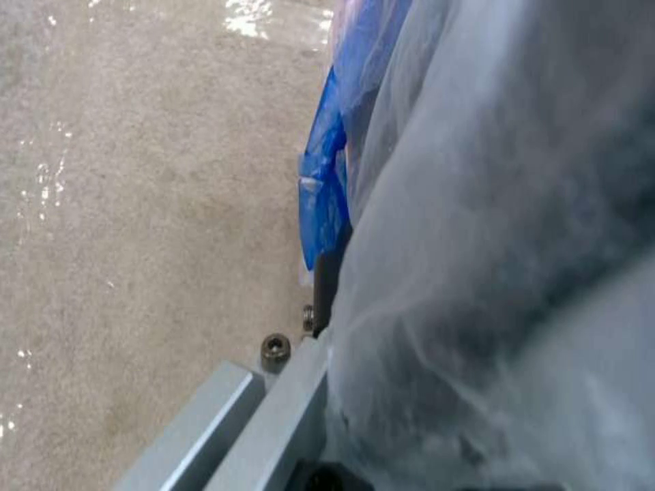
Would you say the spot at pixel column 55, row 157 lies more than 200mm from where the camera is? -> Yes.
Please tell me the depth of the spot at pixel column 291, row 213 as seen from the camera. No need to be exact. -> Around 324mm.
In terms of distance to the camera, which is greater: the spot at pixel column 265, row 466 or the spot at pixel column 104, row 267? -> The spot at pixel column 104, row 267 is further away.
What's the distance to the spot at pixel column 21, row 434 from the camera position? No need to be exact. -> It's 271mm away.
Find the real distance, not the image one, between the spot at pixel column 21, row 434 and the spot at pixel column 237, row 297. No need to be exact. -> About 190mm, straight-line.
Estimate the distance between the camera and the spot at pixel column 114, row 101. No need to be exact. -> Looks like 321mm.
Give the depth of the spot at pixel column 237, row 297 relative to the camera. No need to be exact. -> 307mm.
